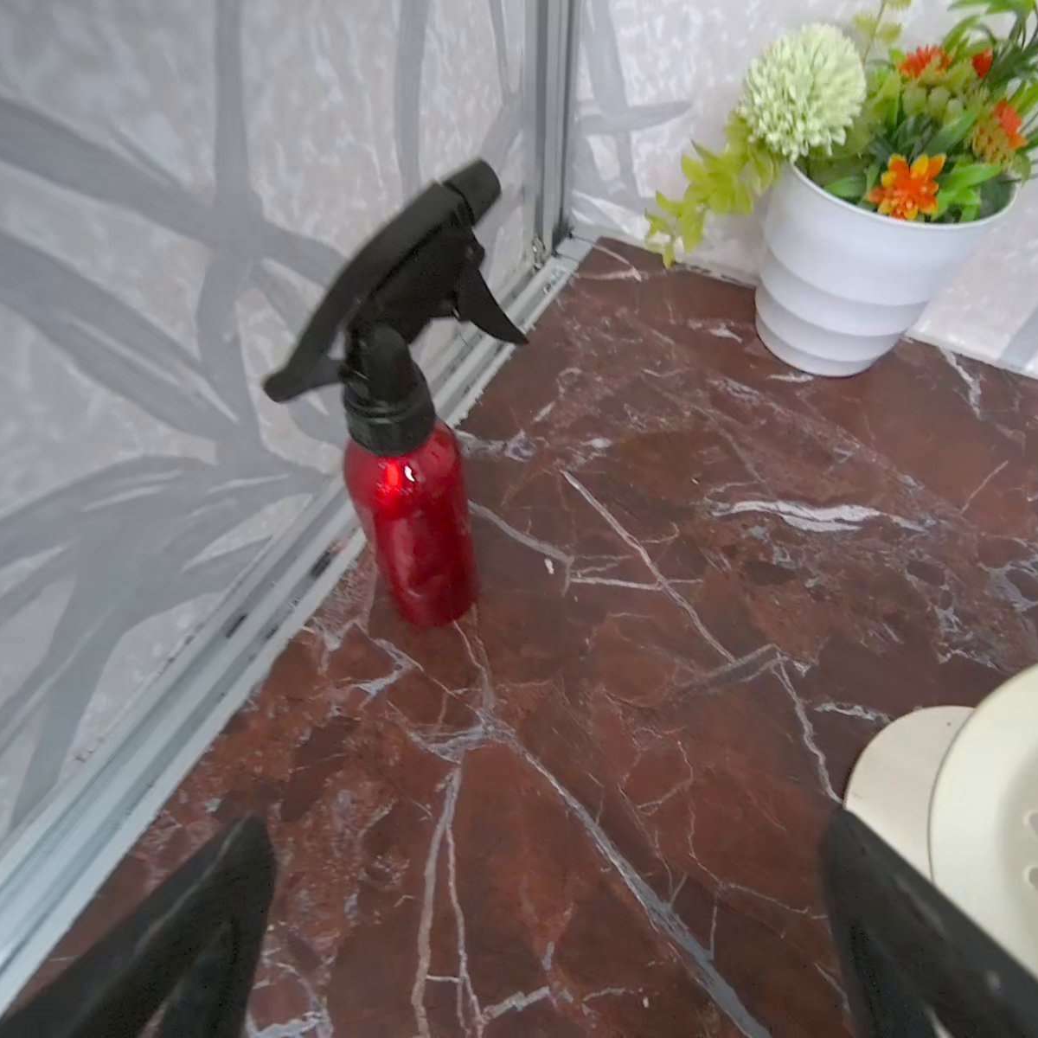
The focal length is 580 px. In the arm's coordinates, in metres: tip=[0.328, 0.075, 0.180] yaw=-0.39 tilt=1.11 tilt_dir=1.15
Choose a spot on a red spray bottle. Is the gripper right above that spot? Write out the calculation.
Red spray bottle: pixel (413, 531)
Going straight down, the gripper lands at: (522, 922)
Gap right in the image ≈ -0.049 m
Gap up in the image ≈ 0.120 m
Image right, in the arm's axes = (cos(yaw), sin(yaw)) = (cos(-0.39), sin(-0.39)) = (0.925, -0.380)
Image up, in the arm's axes = (-sin(yaw), cos(yaw)) = (0.380, 0.925)
Move = gap right · image right + gap up · image up = -0.049 · (0.925, -0.380) + 0.120 · (0.380, 0.925) = (0.000, 0.130) m
Goal = tip + move = (0.328, 0.075) + (0.000, 0.130) = (0.328, 0.205) m
Distance to move = √(0.000² + 0.130²) = 0.130 m
Lined up (within 0.02 m)? 0.130 ≥ 0.02, so no
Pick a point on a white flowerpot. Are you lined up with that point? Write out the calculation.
White flowerpot: pixel (853, 271)
Going straight down, the gripper lands at: (522, 922)
Gap right in the image ≈ 0.180 m
Gap up in the image ≈ 0.284 m
Image right, in the arm's axes = (cos(yaw), sin(yaw)) = (cos(-0.39), sin(-0.39)) = (0.925, -0.380)
Image up, in the arm's axes = (-sin(yaw), cos(yaw)) = (0.380, 0.925)
Move = gap right · image right + gap up · image up = 0.180 · (0.925, -0.380) + 0.284 · (0.380, 0.925) = (0.274, 0.194) m
Goal = tip + move = (0.328, 0.075) + (0.274, 0.194) = (0.602, 0.269) m
Distance to move = √(0.274² + 0.194²) = 0.336 m
Lined up (within 0.02 m)? 0.336 ≥ 0.02, so no
